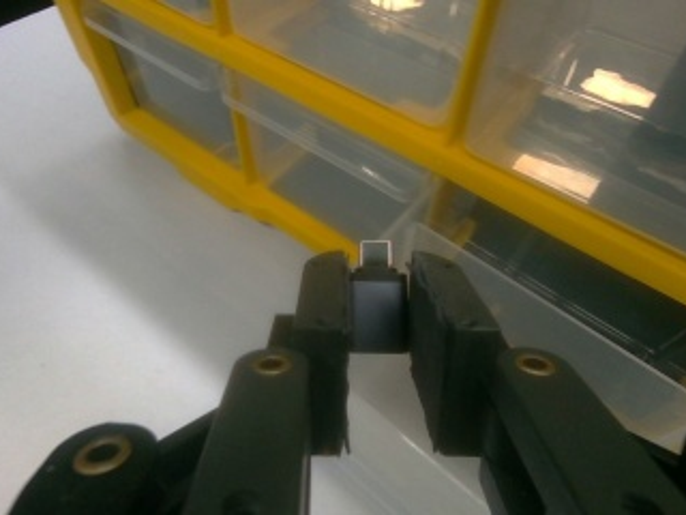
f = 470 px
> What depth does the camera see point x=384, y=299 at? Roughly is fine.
The camera is 87 millimetres from point x=384, y=299.
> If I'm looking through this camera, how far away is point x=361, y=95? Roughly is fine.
190 millimetres, roughly.
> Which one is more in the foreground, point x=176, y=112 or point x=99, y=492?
It's point x=99, y=492.
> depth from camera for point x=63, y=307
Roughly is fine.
264 millimetres from the camera.
